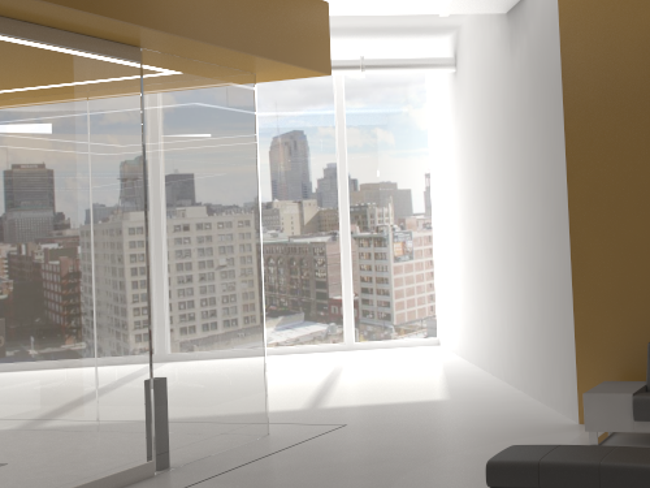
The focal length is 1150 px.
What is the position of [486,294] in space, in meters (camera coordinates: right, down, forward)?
(2.00, 0.63, 14.15)

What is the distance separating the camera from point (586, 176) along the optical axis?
33.1 ft

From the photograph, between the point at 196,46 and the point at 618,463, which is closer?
the point at 618,463

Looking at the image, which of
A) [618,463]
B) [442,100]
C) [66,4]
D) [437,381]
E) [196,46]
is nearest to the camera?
[618,463]

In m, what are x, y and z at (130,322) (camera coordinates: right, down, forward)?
(-1.44, 0.58, 8.87)

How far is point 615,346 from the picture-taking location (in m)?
10.00

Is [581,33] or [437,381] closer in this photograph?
[581,33]

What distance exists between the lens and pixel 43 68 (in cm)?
809

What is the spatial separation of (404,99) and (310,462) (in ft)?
32.6

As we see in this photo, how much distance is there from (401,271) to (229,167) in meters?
8.36

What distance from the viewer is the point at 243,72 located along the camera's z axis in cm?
1044

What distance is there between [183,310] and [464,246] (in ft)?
22.3

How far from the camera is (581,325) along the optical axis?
1013cm

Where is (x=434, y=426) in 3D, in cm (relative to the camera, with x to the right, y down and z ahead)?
(100, 165, 1054)

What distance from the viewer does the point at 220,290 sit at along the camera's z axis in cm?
998

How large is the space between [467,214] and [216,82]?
6009mm

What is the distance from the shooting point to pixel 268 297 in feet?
59.3

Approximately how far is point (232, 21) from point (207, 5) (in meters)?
0.36

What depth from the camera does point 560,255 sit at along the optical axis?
34.4ft

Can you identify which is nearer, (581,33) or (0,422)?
(0,422)

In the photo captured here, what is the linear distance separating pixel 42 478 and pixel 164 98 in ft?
10.1

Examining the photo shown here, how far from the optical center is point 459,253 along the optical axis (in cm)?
1598

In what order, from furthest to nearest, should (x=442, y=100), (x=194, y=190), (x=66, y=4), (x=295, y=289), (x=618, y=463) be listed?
(x=295, y=289), (x=442, y=100), (x=194, y=190), (x=66, y=4), (x=618, y=463)
